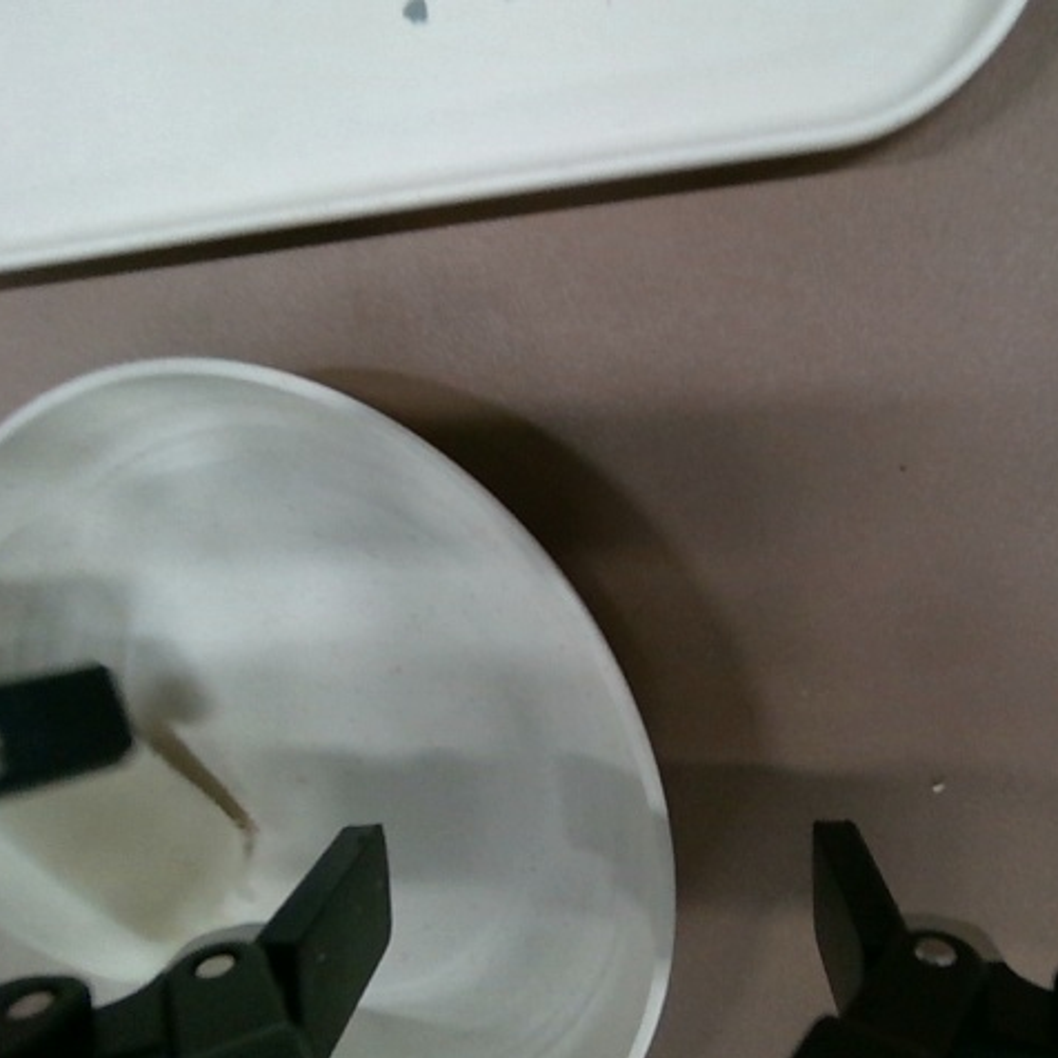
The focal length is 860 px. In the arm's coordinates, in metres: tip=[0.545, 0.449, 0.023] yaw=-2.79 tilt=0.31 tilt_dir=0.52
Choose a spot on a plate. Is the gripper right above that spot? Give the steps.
Plate: pixel (307, 599)
Going straight down, the gripper lands at: (624, 815)
Offset right in the image ≈ -0.077 m
Offset up in the image ≈ 0.040 m
Image right, in the arm's axes = (cos(yaw), sin(yaw)) = (cos(-2.79), sin(-2.79)) = (-0.939, -0.344)
Image up, in the arm's axes = (-sin(yaw), cos(yaw)) = (0.344, -0.939)
Move = offset right · image right + offset up · image up = -0.077 · (-0.939, -0.344) + 0.040 · (0.344, -0.939) = (0.086, -0.011) m
Target = tip + move = (0.545, 0.449) + (0.086, -0.011) = (0.631, 0.438) m
Length of the move = √(0.086² + (-0.011)²) = 0.087 m
Lined up (within 0.02 m)? 0.087 ≥ 0.02, so no
